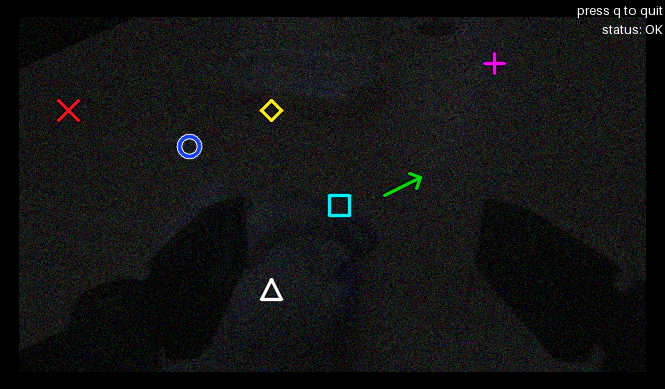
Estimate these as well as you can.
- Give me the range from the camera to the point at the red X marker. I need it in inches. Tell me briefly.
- Looks like 14.0 in.
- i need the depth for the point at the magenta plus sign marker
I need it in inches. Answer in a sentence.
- I'd say 12.6 in.
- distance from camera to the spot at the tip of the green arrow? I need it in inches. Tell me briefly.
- Depth: 8.8 in.
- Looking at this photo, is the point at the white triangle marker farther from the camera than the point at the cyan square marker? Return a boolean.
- False
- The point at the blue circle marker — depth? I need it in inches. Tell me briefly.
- About 11.1 in.
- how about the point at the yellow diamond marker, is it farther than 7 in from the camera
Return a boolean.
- True
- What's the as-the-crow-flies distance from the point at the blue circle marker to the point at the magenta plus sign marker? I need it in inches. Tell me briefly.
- ~11.9 in
